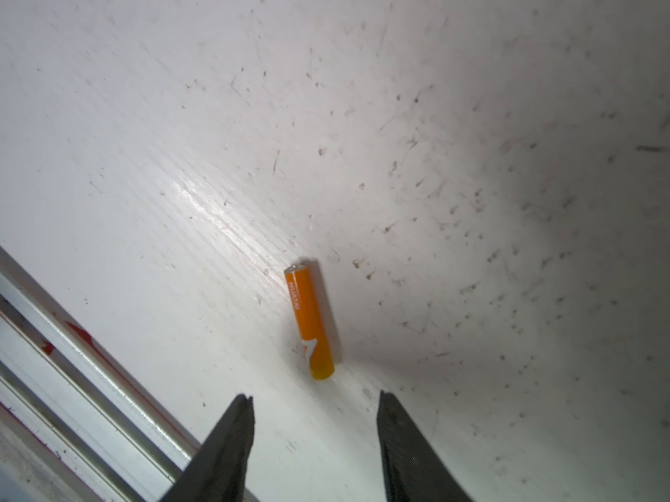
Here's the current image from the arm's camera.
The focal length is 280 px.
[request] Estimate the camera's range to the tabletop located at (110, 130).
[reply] 10.7cm
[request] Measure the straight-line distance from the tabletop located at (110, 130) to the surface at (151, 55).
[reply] 3.2cm
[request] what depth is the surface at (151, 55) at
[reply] 10.1cm
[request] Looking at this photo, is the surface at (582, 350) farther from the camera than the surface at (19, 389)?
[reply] No
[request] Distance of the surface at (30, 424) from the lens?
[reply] 13.8cm
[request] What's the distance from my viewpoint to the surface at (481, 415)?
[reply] 12.0cm
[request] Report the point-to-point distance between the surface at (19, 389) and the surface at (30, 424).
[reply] 1.9cm
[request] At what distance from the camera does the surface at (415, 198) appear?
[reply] 10.6cm
